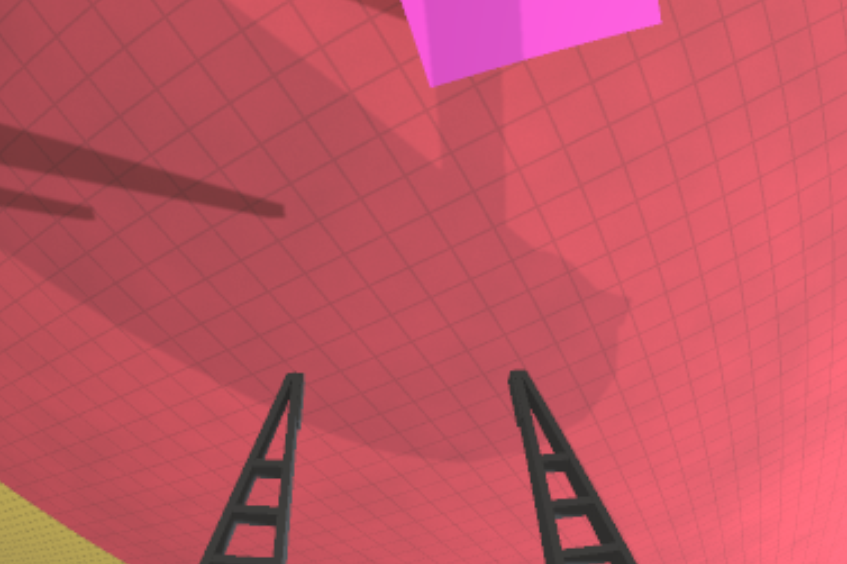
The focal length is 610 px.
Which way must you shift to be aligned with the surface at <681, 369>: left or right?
Right.
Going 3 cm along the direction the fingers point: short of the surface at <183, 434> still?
Yes.
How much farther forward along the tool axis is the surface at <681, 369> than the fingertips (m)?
0.047 m.
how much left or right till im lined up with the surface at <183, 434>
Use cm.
Left: 8.6 cm.
